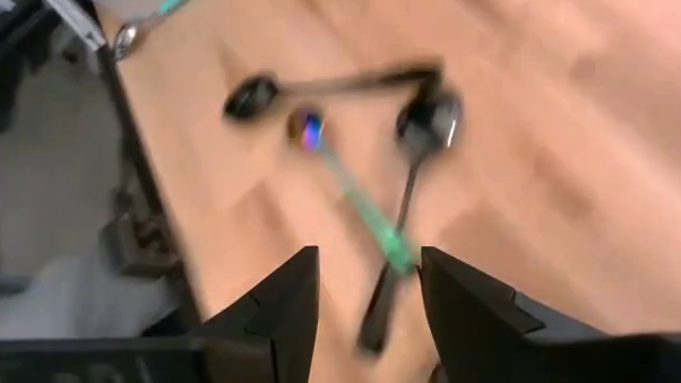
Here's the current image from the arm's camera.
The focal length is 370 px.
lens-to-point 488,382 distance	6.7 cm
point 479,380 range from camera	7.0 cm
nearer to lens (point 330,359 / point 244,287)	Point 330,359
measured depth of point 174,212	34.3 cm
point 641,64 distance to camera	24.1 cm
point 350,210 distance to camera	28.1 cm
